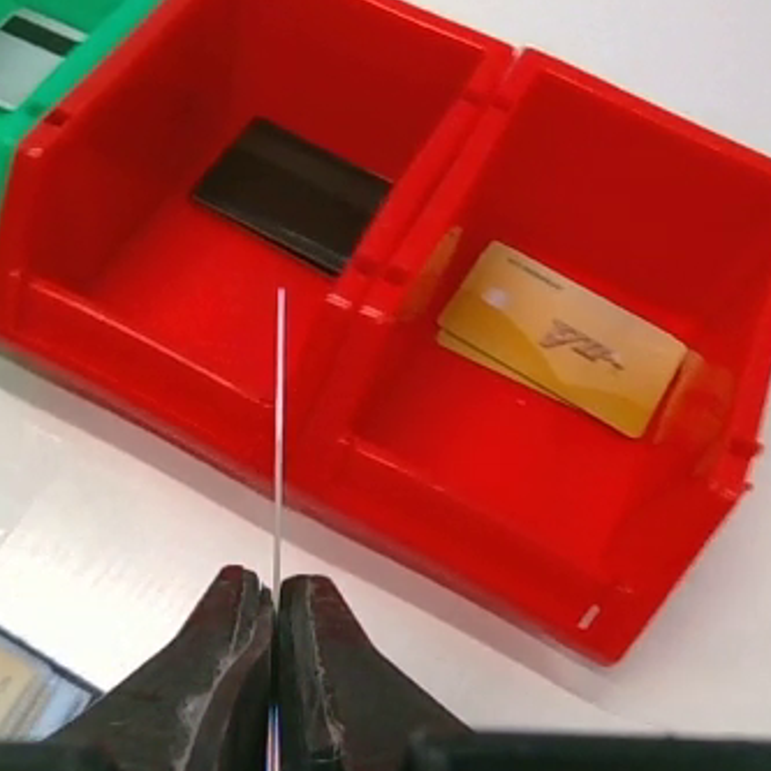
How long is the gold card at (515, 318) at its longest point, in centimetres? 8.8 cm
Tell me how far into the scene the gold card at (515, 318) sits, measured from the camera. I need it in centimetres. 36.1 cm
